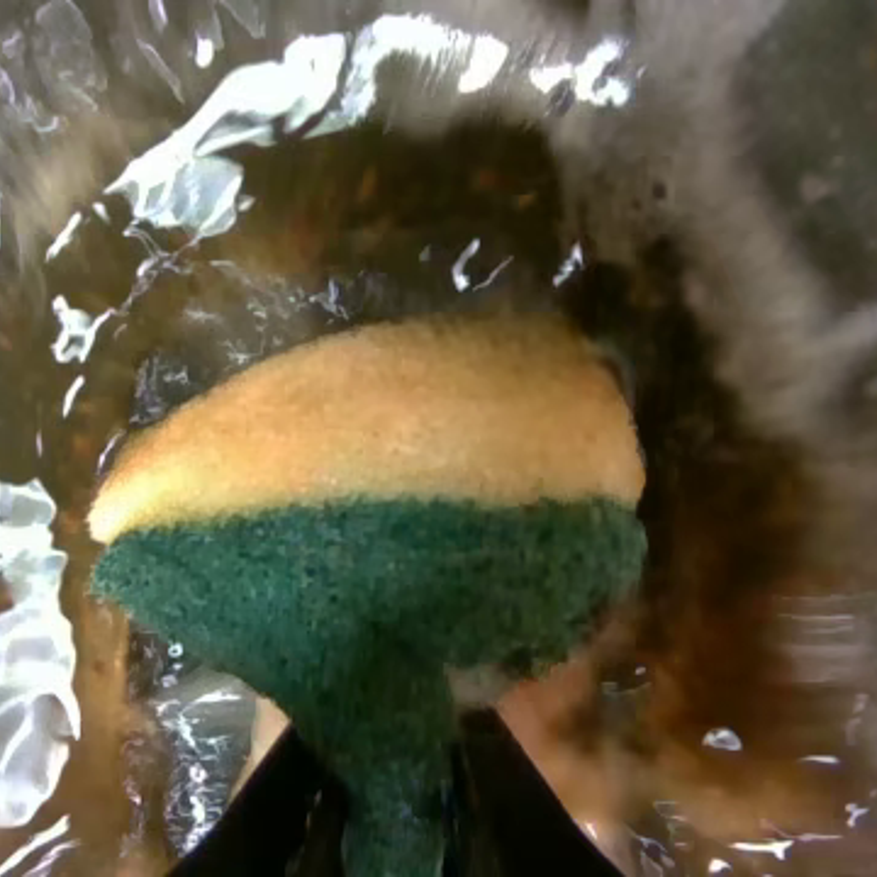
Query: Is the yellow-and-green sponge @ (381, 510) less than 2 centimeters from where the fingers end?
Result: no
